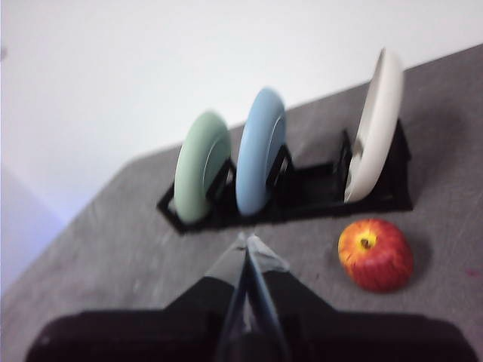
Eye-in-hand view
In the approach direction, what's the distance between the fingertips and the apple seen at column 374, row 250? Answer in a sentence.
Looking down the gripper's axis, the fingertips are behind the apple seen at column 374, row 250 by 167 millimetres.
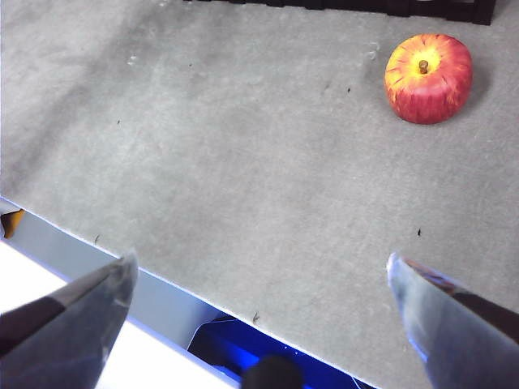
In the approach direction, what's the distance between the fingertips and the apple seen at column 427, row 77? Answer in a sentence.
Looking down the gripper's axis, the fingertips are behind the apple seen at column 427, row 77 by 191 millimetres.
